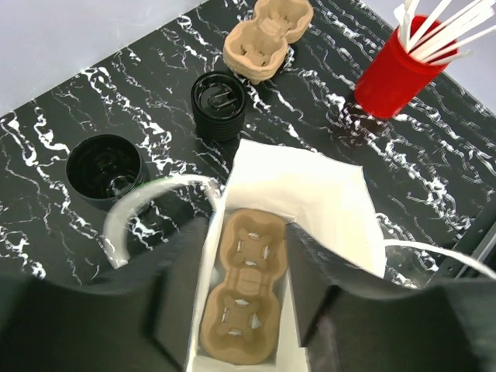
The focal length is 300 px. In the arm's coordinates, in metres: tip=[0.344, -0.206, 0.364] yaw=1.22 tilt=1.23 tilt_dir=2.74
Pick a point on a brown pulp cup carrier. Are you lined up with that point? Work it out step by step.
Brown pulp cup carrier: pixel (240, 323)
Spot straight below the gripper: (218, 279)
Gap right in the image ~ 0.036 m
Gap up in the image ~ -0.064 m
Image right, in the arm's axes = (cos(yaw), sin(yaw)) = (cos(1.22), sin(1.22)) = (0.344, 0.939)
Image up, in the arm's axes = (-sin(yaw), cos(yaw)) = (-0.939, 0.344)
Move = gap right * image right + gap up * image up = 0.036 * (0.344, 0.939) + (-0.064) * (-0.939, 0.344) = (0.072, 0.012) m
Target = tip + move = (0.344, -0.206) + (0.072, 0.012) = (0.416, -0.194) m
Distance to move = sqrt(0.072**2 + 0.012**2) = 0.073 m
Lined up (within 0.02 m)? 0.073 >= 0.02, so no
